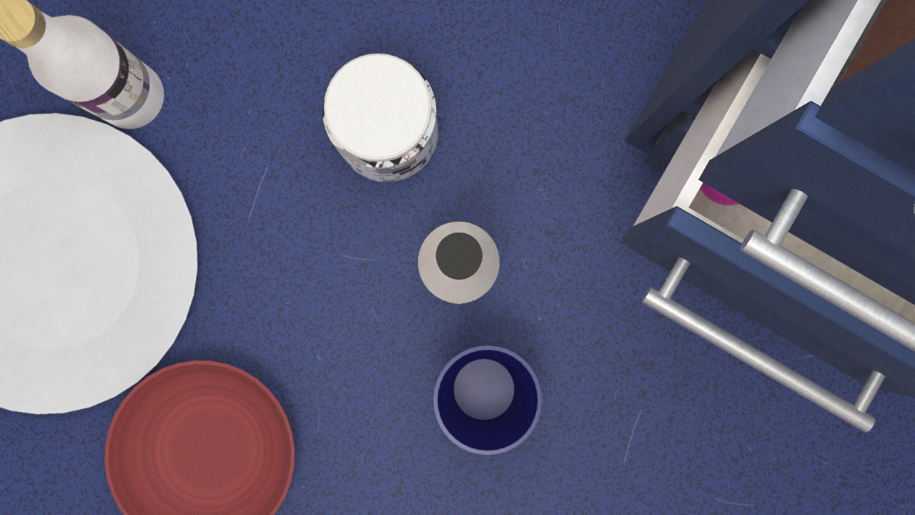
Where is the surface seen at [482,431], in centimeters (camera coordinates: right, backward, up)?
(2.1, -80.9, -14.3)

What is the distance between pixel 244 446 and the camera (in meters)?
0.85

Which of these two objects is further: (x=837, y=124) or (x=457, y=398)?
(x=457, y=398)

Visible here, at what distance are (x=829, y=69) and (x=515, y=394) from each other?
0.50m

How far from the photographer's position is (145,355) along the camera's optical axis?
0.84m

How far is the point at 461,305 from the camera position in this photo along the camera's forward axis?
86.0 cm

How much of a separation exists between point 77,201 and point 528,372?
42.3 cm

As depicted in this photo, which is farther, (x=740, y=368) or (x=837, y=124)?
(x=740, y=368)

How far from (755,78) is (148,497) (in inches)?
23.37

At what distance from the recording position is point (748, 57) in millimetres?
604

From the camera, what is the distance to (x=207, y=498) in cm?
84.7

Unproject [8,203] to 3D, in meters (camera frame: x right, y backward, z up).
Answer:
(-0.392, -0.860, 0.047)

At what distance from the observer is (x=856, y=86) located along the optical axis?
0.32 metres

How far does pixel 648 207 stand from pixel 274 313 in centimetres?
36.1

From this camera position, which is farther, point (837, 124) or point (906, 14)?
point (837, 124)

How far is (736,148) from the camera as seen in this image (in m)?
0.46

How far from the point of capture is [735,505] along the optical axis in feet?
2.79
